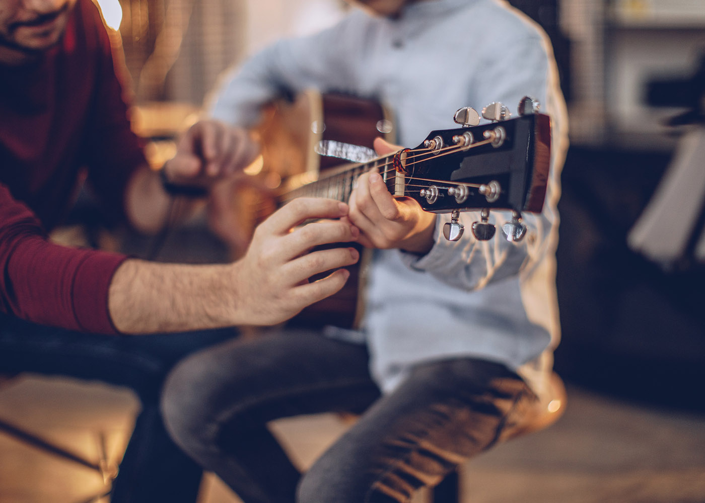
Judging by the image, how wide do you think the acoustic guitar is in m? 0.373
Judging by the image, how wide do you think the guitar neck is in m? 0.051
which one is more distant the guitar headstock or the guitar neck guitar neck
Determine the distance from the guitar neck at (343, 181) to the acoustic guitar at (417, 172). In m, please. 0.165
